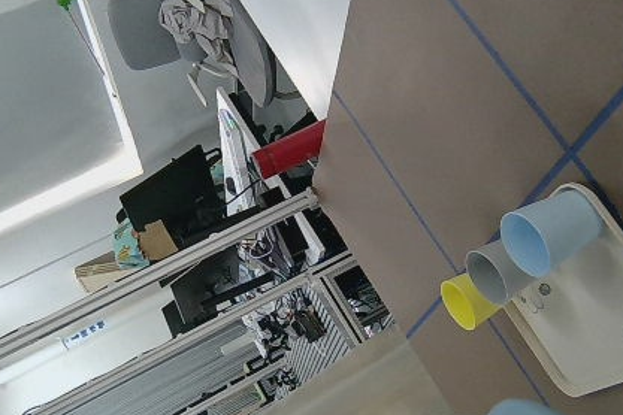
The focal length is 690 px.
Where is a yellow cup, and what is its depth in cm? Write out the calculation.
Location: (463, 302)
Endpoints: (444, 281), (484, 321)
Apparent size = sqrt((484 - 444)^2 + (321 - 281)^2) = 57 px
Actual size ≈ 8.1 cm
Distance = focal length * actual size / apparent size = 690 * 8.1 / 57 = 98.1 cm
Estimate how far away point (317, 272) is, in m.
2.16
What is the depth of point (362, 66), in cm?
107.6
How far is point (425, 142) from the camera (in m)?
1.01
